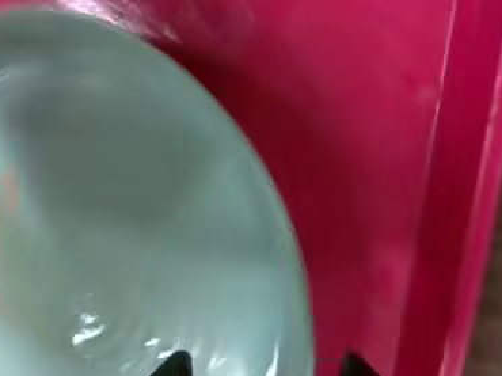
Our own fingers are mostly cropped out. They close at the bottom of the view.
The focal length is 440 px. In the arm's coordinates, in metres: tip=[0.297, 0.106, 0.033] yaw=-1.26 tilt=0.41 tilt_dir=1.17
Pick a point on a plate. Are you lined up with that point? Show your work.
Plate: at (68, 212)
Spot straight below the gripper: (305, 311)
Error right in the image ≈ -0.075 m
Error up in the image ≈ 0.025 m
Image right, in the arm's axes = (cos(yaw), sin(yaw)) = (cos(-1.26), sin(-1.26)) = (0.306, -0.952)
Image up, in the arm's axes = (-sin(yaw), cos(yaw)) = (0.952, 0.306)
Move = error right × image right + error up × image up = -0.075 × (0.306, -0.952) + 0.025 × (0.952, 0.306) = (0.001, 0.079) m
Target = tip + move = (0.297, 0.106) + (0.001, 0.079) = (0.298, 0.185) m
Length of the move = √(0.001² + 0.079²) = 0.079 m
Lined up (within 0.02 m)? 0.079 ≥ 0.02, so no
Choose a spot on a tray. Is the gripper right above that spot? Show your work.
Tray: at (380, 129)
Spot straight below the gripper: (305, 311)
Error right in the image ≈ 0.019 m
Error up in the image ≈ 0.052 m
Image right, in the arm's axes = (cos(yaw), sin(yaw)) = (cos(-1.26), sin(-1.26)) = (0.306, -0.952)
Image up, in the arm's axes = (-sin(yaw), cos(yaw)) = (0.952, 0.306)
Move = error right × image right + error up × image up = 0.019 × (0.306, -0.952) + 0.052 × (0.952, 0.306) = (0.055, -0.002) m
Target = tip + move = (0.297, 0.106) + (0.055, -0.002) = (0.352, 0.104) m
Length of the move = √(0.055² + (-0.002)²) = 0.055 m
Lined up (within 0.02 m)? 0.055 ≥ 0.02, so no
